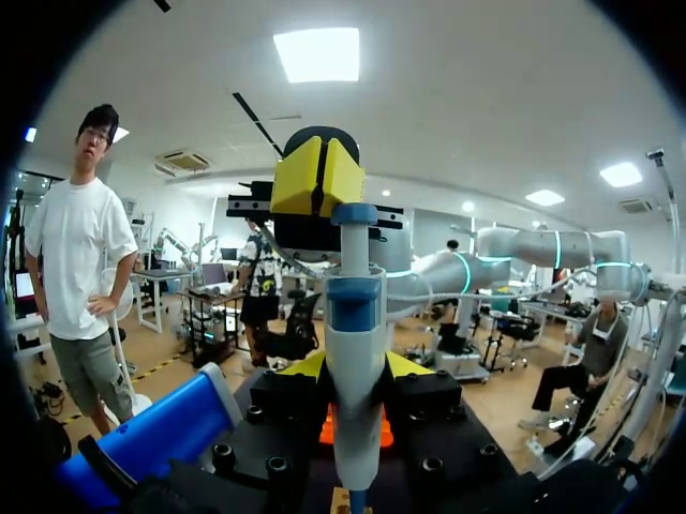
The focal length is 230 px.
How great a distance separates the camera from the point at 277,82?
1407 mm

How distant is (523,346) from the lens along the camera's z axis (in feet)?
9.461

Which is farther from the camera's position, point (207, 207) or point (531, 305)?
point (207, 207)

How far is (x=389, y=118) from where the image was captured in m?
1.978

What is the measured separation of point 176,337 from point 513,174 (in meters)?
5.127

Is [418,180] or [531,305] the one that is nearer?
[531,305]

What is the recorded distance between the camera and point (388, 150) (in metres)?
2.755

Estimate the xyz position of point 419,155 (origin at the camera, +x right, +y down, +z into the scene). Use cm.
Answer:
(90.9, -155.7, 279.3)

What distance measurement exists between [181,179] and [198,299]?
3.745 meters

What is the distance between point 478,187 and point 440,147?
1591 millimetres

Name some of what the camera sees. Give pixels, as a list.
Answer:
- blue bar (161,438)
- pipette (353,352)

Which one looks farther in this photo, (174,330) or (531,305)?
(531,305)

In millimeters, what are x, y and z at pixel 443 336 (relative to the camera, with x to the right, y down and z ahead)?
(934, 722, 2185)

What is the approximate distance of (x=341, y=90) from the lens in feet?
5.154

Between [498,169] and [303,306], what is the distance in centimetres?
315.8

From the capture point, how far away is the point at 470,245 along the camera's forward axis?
206.18 inches

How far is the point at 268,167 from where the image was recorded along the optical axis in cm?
358.6

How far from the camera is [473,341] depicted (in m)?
2.439
